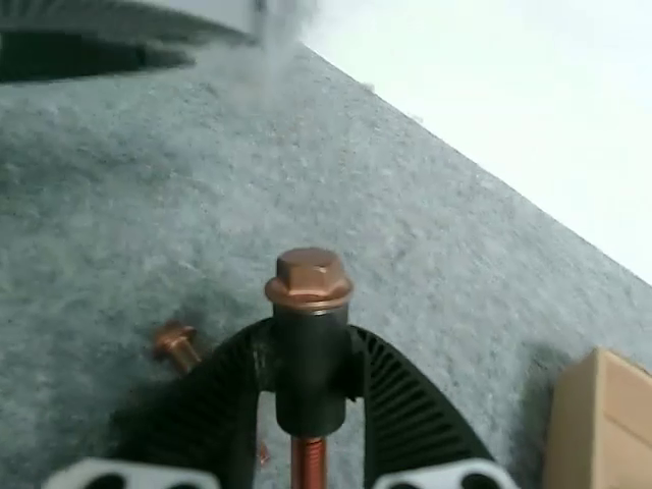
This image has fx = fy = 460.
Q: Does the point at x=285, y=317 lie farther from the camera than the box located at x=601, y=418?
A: No.
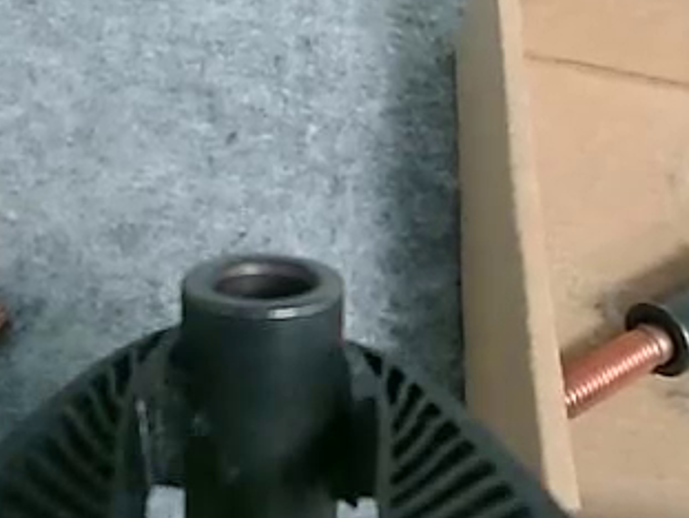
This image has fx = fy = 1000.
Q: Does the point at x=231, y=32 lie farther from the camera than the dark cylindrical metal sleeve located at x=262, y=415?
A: Yes.
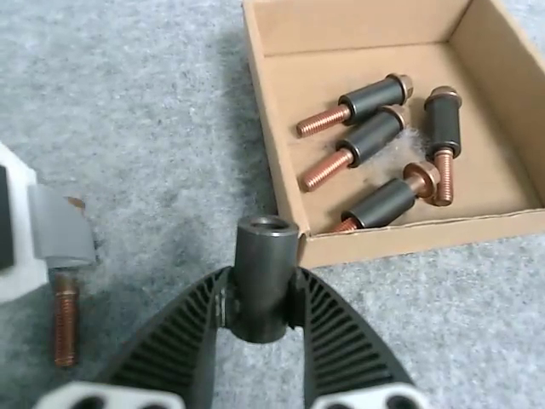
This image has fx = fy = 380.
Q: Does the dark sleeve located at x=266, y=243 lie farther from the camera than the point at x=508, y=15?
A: No.
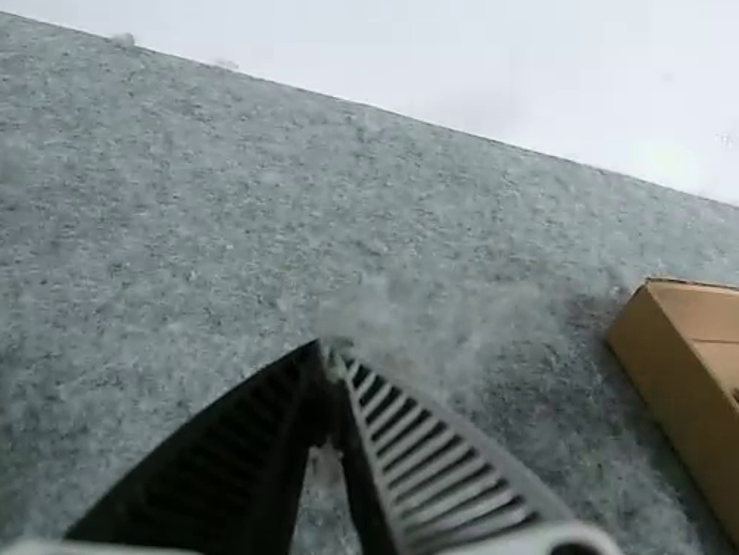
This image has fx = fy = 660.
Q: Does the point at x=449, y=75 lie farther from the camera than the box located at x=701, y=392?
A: Yes.
